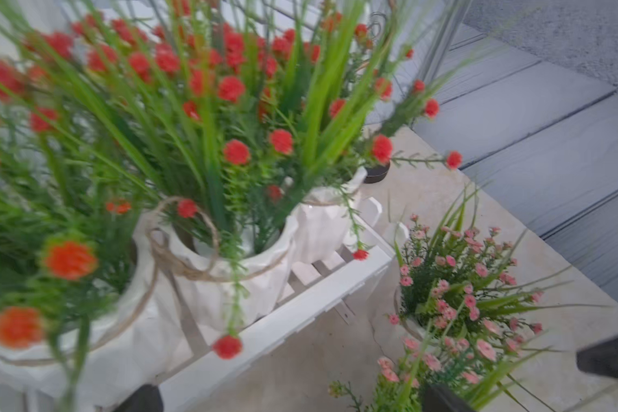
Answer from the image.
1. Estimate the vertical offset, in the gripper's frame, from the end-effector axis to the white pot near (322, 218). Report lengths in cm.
0.4 cm up.
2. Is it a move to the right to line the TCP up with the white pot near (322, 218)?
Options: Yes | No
Yes
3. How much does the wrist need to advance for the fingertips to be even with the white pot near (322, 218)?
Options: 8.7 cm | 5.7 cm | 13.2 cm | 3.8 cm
13.2 cm
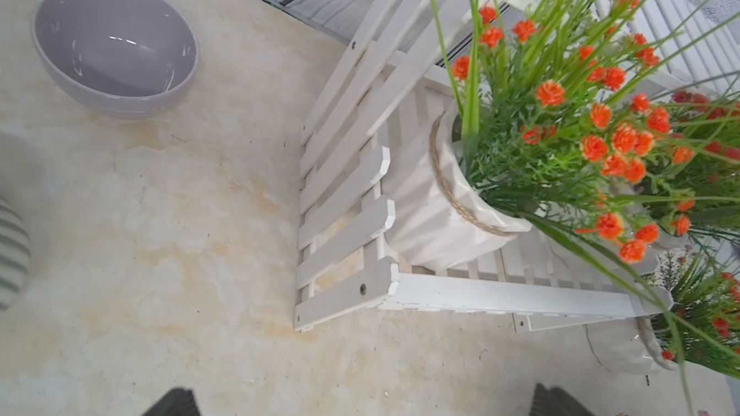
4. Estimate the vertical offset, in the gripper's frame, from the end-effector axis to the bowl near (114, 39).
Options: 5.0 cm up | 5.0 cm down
5.0 cm up
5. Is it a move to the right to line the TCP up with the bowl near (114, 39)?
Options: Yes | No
No
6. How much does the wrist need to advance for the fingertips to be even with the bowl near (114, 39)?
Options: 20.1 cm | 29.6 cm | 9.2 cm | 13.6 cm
29.6 cm
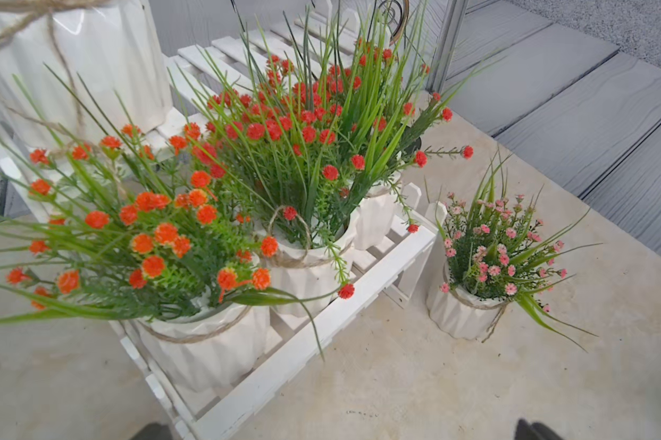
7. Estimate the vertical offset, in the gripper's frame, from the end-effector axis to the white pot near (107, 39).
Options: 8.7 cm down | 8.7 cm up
8.7 cm up
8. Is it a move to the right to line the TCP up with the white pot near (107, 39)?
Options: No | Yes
No
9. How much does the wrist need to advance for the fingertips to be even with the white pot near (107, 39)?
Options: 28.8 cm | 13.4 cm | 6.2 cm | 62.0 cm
13.4 cm
